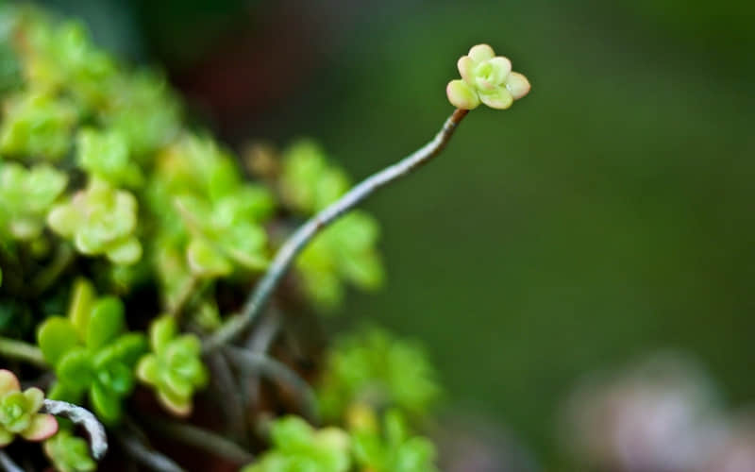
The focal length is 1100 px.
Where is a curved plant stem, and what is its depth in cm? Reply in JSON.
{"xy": [325, 222], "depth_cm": 17.1}
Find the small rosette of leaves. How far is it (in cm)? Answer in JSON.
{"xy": [92, 351], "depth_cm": 15.9}
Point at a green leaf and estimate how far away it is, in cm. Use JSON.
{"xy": [81, 306], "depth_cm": 16.3}
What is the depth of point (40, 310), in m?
0.176
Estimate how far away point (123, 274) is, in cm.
17.9
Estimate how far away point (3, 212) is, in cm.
16.9
